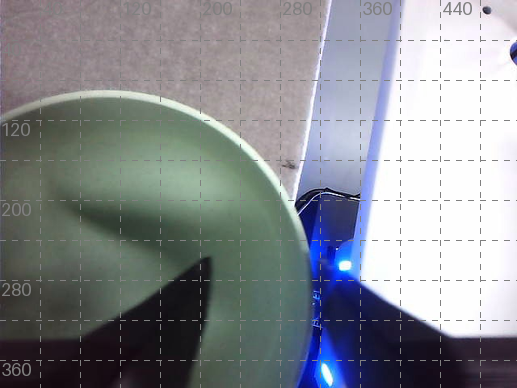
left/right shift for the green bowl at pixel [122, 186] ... Left: 0.070 m
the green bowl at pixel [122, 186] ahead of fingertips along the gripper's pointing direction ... 0.056 m
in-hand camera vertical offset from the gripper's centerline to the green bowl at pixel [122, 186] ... Up: 0.012 m
